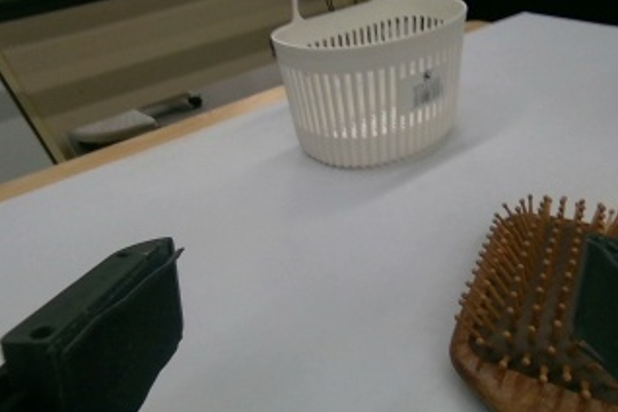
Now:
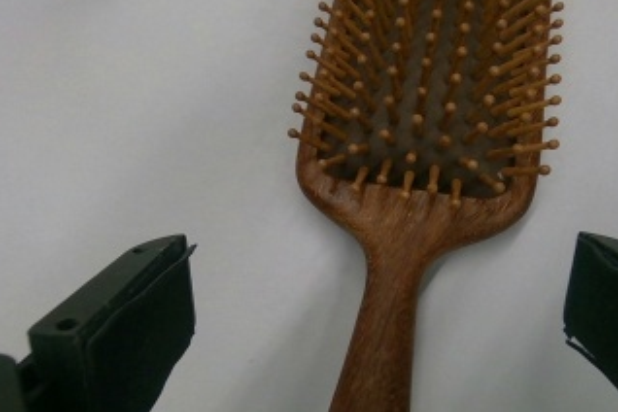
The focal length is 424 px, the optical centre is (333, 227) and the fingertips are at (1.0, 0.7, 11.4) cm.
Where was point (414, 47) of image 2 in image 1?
[556, 279]
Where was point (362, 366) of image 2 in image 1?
out of view
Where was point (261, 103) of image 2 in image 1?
[423, 300]
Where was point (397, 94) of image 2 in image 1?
[541, 306]
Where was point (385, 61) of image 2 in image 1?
[531, 285]
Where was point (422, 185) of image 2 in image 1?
[554, 379]
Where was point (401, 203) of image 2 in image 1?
[535, 389]
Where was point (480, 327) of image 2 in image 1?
out of view
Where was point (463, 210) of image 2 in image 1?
[590, 408]
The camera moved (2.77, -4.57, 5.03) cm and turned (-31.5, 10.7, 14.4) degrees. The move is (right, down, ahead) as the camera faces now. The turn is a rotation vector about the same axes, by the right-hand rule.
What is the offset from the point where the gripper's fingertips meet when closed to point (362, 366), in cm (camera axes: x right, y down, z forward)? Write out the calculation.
In image 1: out of view, so can't triangulate
Estimated depth ≈ 12.5 cm
Right of the camera = (x − centre x) × depth ÷ focal length = (362 − 333) × 12.5 ÷ 424 = 0.9 cm
Down from the camera = (y − centre y) × depth ÷ focal length = (366 − 227) × 12.5 ÷ 424 = 4.1 cm
Offset = (right, down, depth) − fingertips = (0.9, 4.1, 12.5) − (1.0, 0.7, 11.4) = (-0.1, 3.4, 1.1) cm
Between the fingers? no
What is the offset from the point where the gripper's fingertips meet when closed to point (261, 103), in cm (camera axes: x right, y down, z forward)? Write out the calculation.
In image 1: (423, 300)
Lens distortion: small
Corrected for the turn = (423, 300) rotated by (31.5, -10.7, -14.4) degrees = (330, 45)
Shift in x = 330 − 261 = 69 px
Pixels from centre = 330 − 333 = -3 px
Depth = (focal length × move right − pixels from centre × move ahead) ÷ shift = (424 × 2.77 − (-3) × 5.03) ÷ 69 = (1174.48 − (-15.09)) ÷ 69 = 1189.57 ÷ 69 = 17.2 cm
Right of the camera = (x − centre x) × depth ÷ focal length = (261 − 333) × 17.2 ÷ 424 = -2.9 cm
Down from the camera = (y − centre y) × depth ÷ focal length = (103 − 227) × 17.2 ÷ 424 = -5.0 cm
Offset = (right, down, depth) − fingertips = (-2.9, -5.0, 17.2) − (1.0, 0.7, 11.4) = (-3.9, -5.7, 5.8) cm
Between the fingers? no
